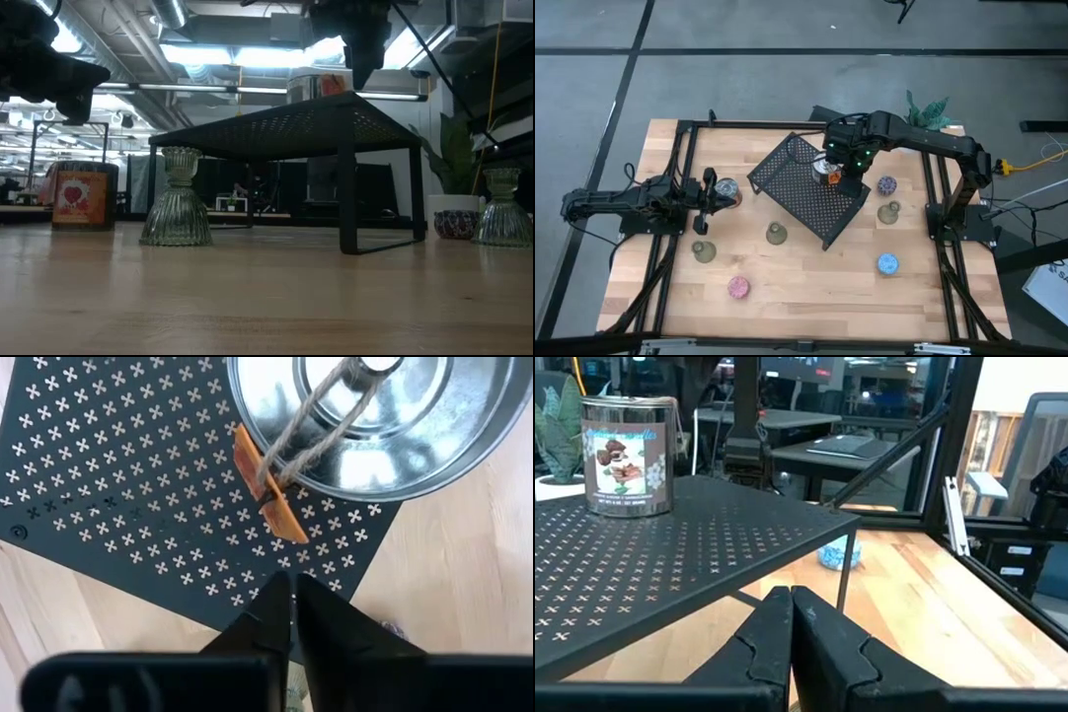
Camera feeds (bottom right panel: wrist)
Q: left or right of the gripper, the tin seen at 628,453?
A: left
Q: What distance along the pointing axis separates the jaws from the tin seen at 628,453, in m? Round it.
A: 0.23 meters
